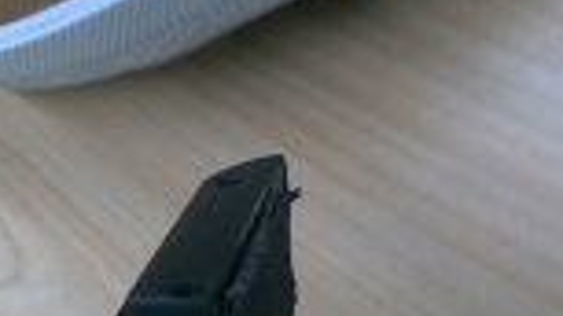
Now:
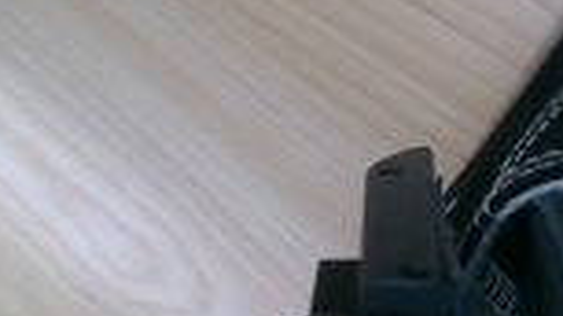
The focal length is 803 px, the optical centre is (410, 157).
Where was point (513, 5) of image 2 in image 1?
out of view
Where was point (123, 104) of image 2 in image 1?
out of view
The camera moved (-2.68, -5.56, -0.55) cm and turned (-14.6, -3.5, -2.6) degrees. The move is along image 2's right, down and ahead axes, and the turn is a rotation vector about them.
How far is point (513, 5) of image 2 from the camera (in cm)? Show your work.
In image 1: out of view, so can't triangulate
Depth by eye ≈ 18.1 cm
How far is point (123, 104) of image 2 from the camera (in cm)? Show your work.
In image 1: out of view, so can't triangulate
Depth by eye ≈ 18.7 cm
